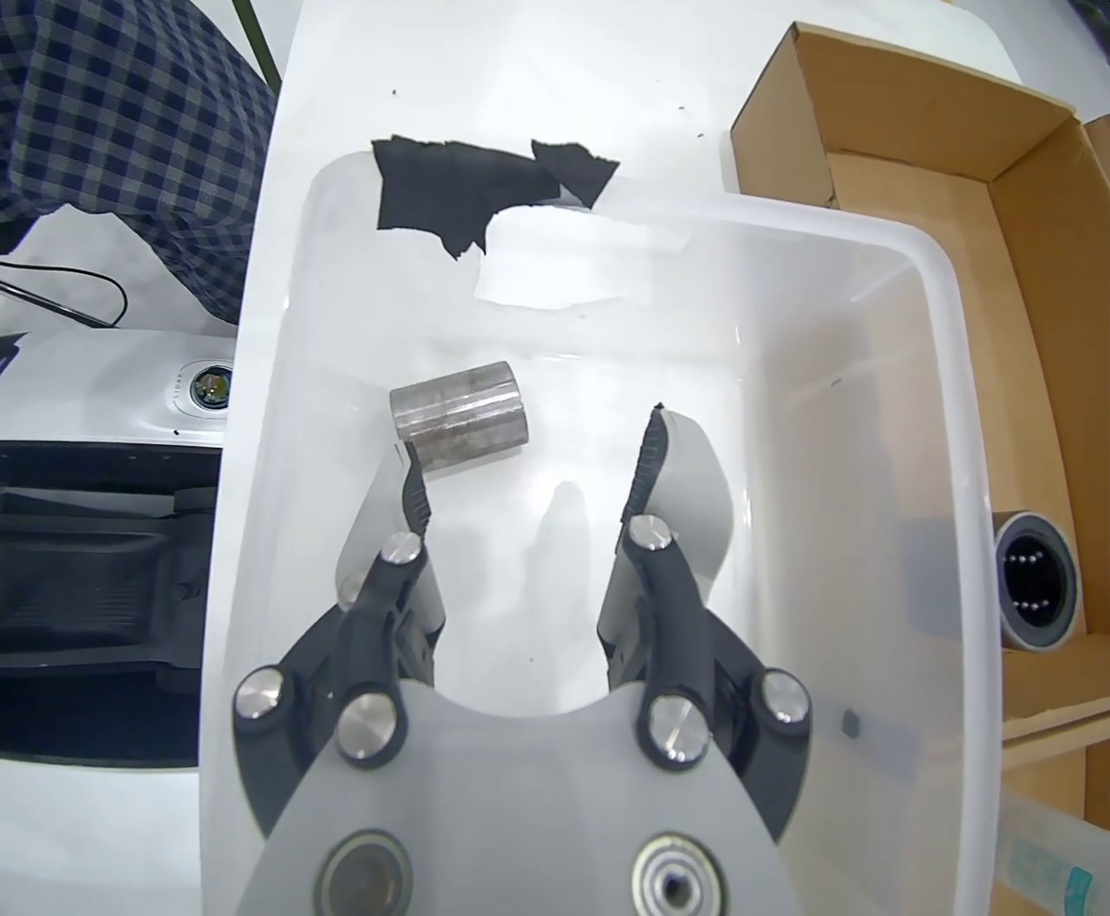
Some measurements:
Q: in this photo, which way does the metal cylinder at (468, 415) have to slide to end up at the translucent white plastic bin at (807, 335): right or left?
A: right
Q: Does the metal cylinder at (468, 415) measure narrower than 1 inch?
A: no
